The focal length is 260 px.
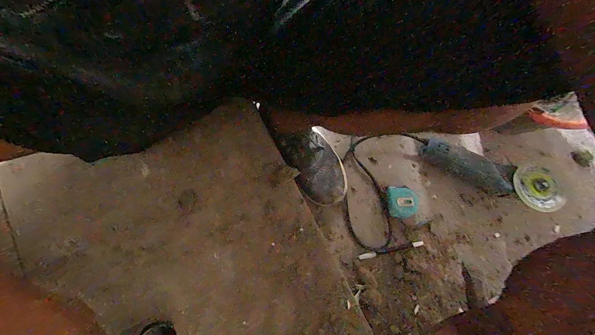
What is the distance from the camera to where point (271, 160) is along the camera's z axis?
0.513m

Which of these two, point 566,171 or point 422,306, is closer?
point 422,306

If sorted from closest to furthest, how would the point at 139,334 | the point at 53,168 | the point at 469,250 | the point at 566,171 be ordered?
the point at 139,334 < the point at 53,168 < the point at 469,250 < the point at 566,171

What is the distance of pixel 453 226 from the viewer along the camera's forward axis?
0.582 meters

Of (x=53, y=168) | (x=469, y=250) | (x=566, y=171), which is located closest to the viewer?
(x=53, y=168)

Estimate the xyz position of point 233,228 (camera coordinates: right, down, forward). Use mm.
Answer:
(-122, 116, 493)

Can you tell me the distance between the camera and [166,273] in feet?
1.523

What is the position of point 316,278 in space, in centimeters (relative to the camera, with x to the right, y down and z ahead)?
(3.4, 20.0, 46.5)

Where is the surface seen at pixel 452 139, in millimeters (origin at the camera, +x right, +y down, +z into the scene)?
(359, -66, 594)

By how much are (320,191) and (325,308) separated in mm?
225

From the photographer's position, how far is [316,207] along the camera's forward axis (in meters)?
0.563

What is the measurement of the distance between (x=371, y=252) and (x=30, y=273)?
0.643 meters

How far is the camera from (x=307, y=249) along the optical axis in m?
0.478

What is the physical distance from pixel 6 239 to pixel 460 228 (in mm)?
900

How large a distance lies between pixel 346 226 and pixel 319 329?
0.209 m

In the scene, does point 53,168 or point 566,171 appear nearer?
point 53,168

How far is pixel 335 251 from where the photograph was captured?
555 mm

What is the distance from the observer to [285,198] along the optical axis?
50.2 cm

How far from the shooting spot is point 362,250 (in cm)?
56.0

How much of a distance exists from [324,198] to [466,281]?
0.347 m

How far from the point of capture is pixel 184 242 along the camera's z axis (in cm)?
48.2

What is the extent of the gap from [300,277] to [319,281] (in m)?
0.036

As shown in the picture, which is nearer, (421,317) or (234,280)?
(234,280)
